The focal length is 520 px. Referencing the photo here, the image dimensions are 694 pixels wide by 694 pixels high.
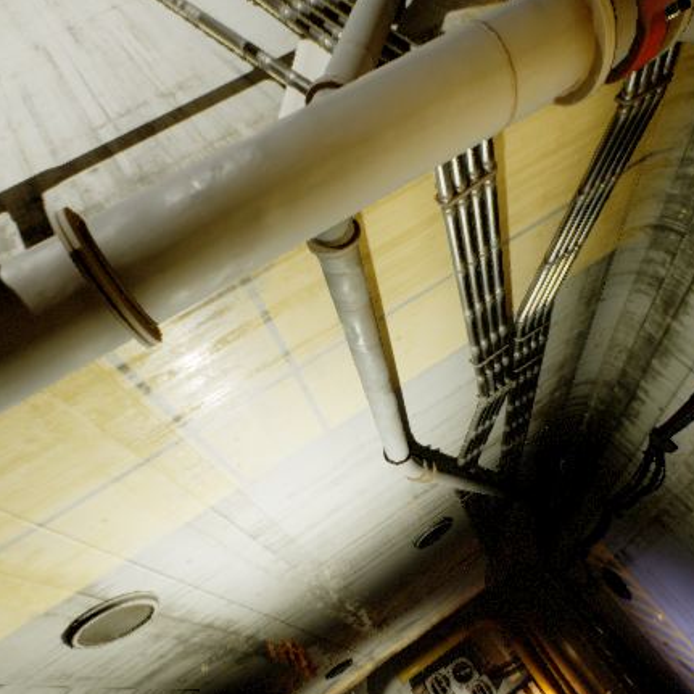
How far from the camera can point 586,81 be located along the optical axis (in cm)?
273

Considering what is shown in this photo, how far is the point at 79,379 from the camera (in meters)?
3.02

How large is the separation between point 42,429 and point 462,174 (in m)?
2.95

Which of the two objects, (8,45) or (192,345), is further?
(8,45)

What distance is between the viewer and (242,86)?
3.83m

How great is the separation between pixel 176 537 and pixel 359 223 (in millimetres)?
3231

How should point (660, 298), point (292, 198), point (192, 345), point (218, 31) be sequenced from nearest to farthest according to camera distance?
point (292, 198), point (192, 345), point (218, 31), point (660, 298)

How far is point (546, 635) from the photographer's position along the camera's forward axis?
15.4 meters

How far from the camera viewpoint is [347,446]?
5.14 m

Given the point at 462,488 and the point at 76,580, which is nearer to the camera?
the point at 76,580

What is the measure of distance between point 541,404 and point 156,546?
5442 mm

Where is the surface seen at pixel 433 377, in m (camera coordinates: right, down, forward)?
(0.88, 0.33, 5.13)

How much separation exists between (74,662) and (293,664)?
614 cm

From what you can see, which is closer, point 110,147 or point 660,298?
point 110,147

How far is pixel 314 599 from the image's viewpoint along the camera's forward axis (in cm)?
792

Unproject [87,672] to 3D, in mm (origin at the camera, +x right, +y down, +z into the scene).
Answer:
(-2829, 3568, 5459)

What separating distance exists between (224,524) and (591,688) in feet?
51.2

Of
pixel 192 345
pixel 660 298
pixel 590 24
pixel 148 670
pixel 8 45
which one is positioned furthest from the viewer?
pixel 148 670

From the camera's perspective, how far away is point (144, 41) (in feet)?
14.8

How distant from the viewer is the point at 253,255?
7.75ft

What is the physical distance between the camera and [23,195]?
3.57m

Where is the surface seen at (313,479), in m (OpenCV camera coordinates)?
(-0.34, 1.38, 5.22)

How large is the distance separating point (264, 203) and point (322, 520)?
4636 mm
